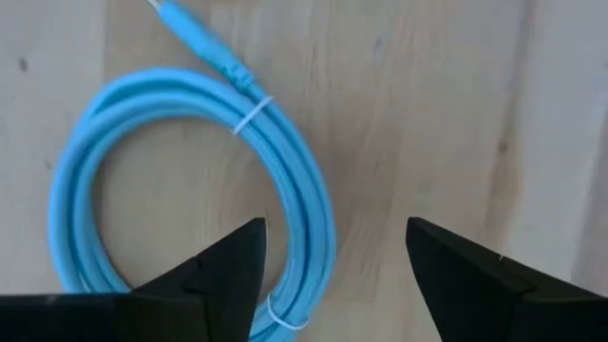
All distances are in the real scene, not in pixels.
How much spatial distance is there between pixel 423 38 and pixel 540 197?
0.093m

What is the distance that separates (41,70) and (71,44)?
0.062 feet

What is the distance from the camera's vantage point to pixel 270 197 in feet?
0.476

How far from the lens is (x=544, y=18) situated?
0.134 m

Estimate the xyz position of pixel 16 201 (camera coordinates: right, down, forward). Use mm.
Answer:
(-139, 13, 146)

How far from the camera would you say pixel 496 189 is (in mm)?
144

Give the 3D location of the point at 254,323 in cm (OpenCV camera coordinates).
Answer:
(-2.3, 6.6, 13.5)

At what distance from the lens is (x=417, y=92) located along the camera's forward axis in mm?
139

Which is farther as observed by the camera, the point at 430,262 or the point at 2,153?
the point at 2,153

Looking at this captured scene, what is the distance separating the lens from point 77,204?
0.135 m

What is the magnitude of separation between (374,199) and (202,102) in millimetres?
86

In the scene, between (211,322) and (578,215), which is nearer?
(211,322)

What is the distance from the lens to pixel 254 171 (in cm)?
14.4

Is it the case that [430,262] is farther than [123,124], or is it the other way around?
[123,124]

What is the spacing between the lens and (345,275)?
15.0cm

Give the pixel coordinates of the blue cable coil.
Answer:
(190, 190)

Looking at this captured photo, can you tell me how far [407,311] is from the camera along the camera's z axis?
0.152 metres
